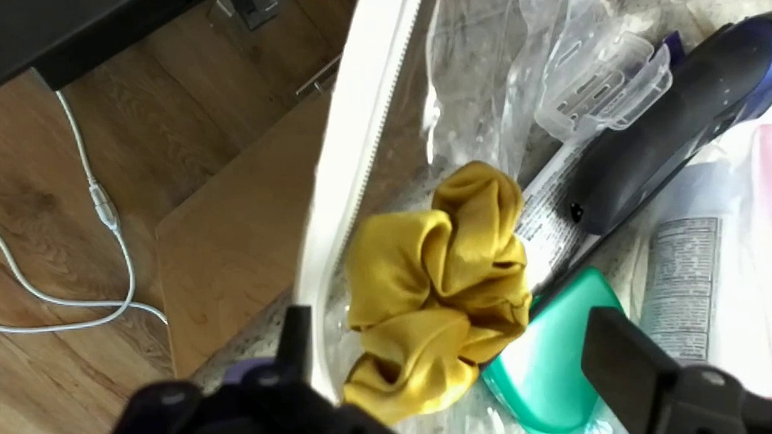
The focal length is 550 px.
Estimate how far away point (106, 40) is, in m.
0.890
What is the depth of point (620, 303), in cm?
30.8
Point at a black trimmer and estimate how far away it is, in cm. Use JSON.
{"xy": [671, 130], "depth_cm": 25.2}
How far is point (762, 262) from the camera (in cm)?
21.8
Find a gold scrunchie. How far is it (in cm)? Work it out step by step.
Pixel: (438, 287)
Edges: (431, 414), (444, 180)
Apparent span = sqrt((444 - 431)**2 + (414 - 180)**2) = 234 px
Real span ~ 8.1 cm
Depth = focal length * real span / apparent span = 550 * 8.1 / 234 = 19.0 cm
